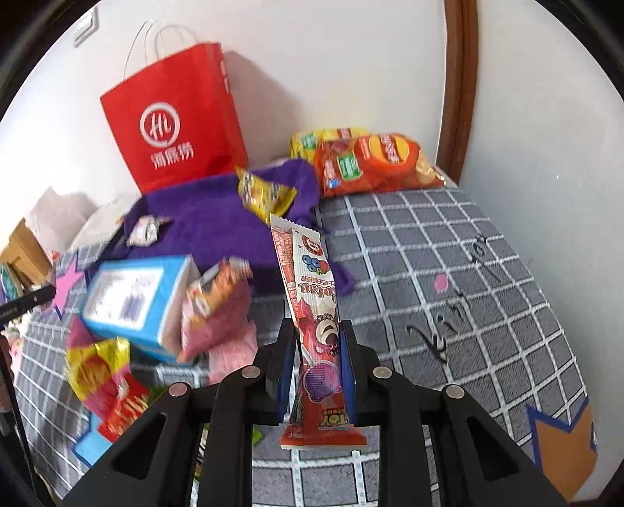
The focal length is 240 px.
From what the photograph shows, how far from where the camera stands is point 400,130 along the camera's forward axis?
18.25 inches

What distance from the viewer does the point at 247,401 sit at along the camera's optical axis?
0.220 ft

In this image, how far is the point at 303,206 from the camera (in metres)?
0.26

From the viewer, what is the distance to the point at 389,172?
1.036 ft

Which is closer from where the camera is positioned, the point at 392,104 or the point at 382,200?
the point at 382,200

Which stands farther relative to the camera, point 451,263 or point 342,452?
point 451,263

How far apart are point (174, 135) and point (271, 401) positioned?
0.43 m

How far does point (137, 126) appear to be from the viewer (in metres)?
0.28

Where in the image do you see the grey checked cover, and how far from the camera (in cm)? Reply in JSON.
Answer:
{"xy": [449, 273], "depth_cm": 22.7}

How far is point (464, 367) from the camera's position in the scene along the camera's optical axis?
159 millimetres

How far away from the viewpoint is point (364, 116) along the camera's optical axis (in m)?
0.44

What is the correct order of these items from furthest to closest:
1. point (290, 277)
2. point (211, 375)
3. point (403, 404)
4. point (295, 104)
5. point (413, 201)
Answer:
point (295, 104), point (413, 201), point (211, 375), point (290, 277), point (403, 404)

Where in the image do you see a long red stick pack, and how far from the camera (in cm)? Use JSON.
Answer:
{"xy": [318, 332], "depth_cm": 10.9}

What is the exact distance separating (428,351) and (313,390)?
0.12 meters

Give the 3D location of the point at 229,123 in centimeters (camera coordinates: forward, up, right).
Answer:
(35.2, 25.4, -15.7)

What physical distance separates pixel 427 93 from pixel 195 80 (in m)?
0.47

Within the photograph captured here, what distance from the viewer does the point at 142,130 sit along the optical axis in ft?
0.94

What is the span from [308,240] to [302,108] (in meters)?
0.42

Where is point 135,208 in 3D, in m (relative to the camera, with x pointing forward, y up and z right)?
(0.341, 0.105, -0.336)
